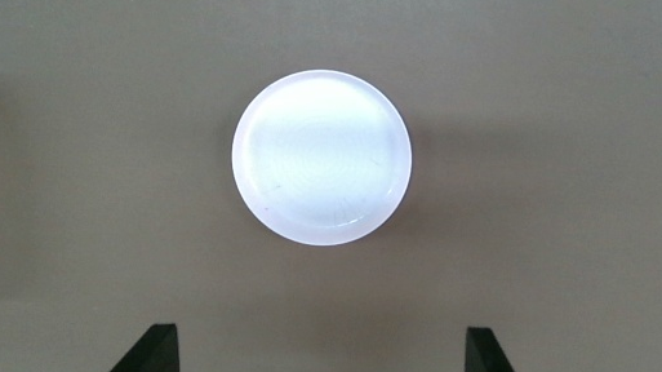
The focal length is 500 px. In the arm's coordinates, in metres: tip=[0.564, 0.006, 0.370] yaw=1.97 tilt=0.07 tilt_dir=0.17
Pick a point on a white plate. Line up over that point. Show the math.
White plate: at (320, 142)
Spot straight below the gripper: (351, 150)
Gap right in the image ≈ -0.032 m
Gap up in the image ≈ 0.009 m
Image right, in the arm's axes = (cos(yaw), sin(yaw)) = (cos(1.97), sin(1.97)) = (-0.389, 0.921)
Image up, in the arm's axes = (-sin(yaw), cos(yaw)) = (-0.921, -0.389)
Move = gap right × image right + gap up × image up = -0.032 × (-0.389, 0.921) + 0.009 × (-0.921, -0.389) = (0.004, -0.033) m
New position = tip + move = (0.564, 0.006) + (0.004, -0.033) = (0.568, -0.027) m
Distance to move = √(0.004² + (-0.033)²) = 0.033 m
Already lined up (within 0.02 m)? 0.033 ≥ 0.02, so no
